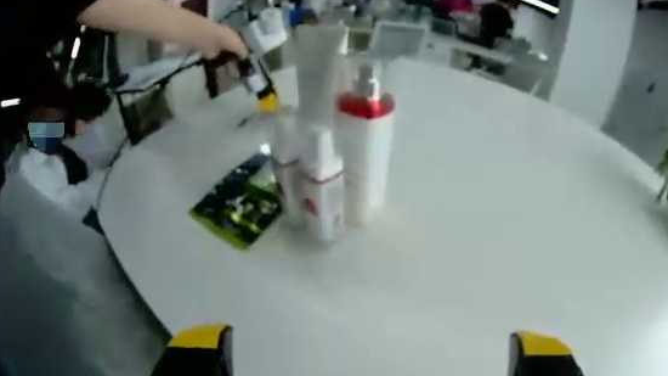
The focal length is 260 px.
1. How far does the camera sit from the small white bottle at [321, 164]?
It's roughly 18.2 cm from the lens.
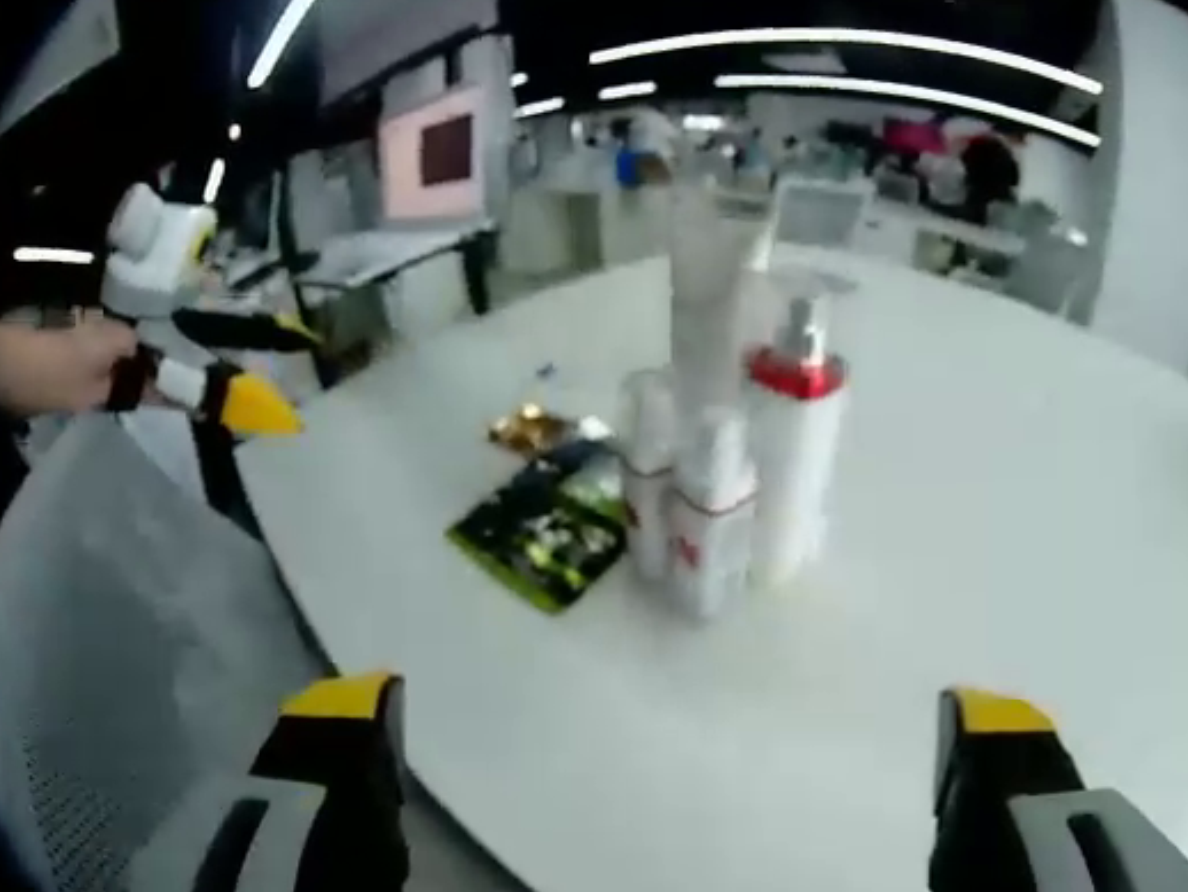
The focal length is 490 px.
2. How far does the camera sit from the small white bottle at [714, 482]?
It's roughly 19.5 cm from the lens.
